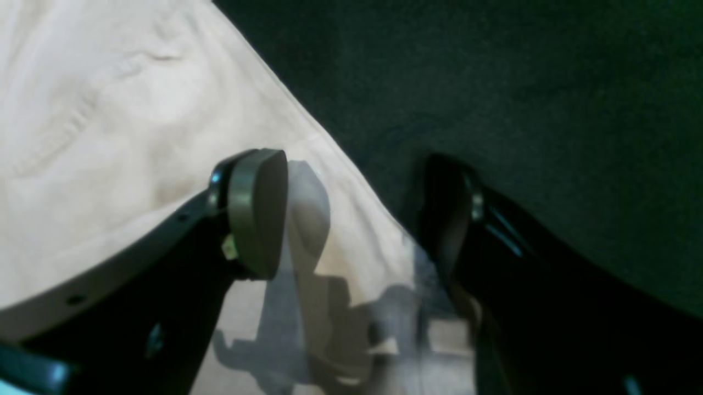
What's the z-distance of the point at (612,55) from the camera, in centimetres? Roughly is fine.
11 centimetres or so.
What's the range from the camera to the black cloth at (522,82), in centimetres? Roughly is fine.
11 centimetres, roughly.
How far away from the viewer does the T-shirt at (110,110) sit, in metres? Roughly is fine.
I'd estimate 0.14 metres.
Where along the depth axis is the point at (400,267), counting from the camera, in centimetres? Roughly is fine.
I'd estimate 12 centimetres.
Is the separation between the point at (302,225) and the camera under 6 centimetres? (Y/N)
N
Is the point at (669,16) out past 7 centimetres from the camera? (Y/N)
Y
